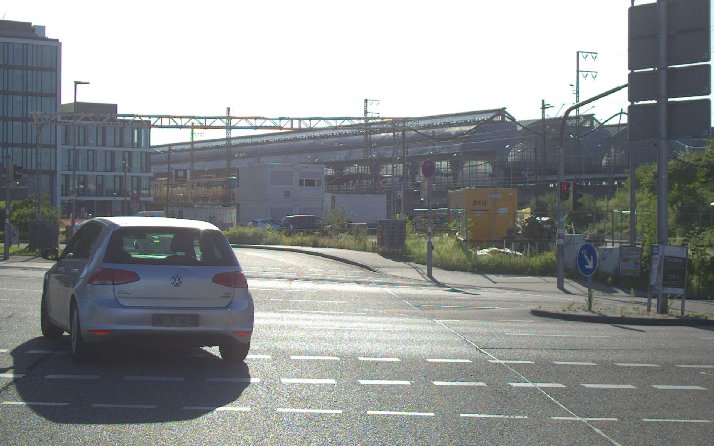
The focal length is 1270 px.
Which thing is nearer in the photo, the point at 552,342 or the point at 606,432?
the point at 606,432

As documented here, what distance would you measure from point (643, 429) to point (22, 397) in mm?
4853

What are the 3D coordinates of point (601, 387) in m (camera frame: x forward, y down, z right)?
(11.89, 1.56, 2.31)

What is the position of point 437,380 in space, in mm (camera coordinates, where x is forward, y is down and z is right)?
(12008, 1517, 779)

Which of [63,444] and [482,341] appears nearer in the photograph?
[63,444]

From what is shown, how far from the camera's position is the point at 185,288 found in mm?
11643

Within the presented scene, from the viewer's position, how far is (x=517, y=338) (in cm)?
1713

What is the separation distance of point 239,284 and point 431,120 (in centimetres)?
4084

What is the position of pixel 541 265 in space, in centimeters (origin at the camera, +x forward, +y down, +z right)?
(4231, 156, 619)

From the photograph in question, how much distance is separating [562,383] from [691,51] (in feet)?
42.1

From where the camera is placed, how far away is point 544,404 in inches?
420

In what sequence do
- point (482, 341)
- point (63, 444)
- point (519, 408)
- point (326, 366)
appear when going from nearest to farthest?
1. point (63, 444)
2. point (519, 408)
3. point (326, 366)
4. point (482, 341)

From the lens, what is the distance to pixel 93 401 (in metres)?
10.1

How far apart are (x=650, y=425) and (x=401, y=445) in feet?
7.51

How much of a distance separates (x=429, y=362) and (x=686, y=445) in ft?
16.1

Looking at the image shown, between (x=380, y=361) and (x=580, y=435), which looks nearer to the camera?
(x=580, y=435)

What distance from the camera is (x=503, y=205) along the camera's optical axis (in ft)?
195

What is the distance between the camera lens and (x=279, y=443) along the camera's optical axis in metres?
8.39

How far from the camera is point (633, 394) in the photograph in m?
11.4

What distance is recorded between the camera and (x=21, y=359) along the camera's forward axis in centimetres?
1259

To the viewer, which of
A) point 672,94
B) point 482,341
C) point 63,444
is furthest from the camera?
point 672,94

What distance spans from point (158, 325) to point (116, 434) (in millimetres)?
2979

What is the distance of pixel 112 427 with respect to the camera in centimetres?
887
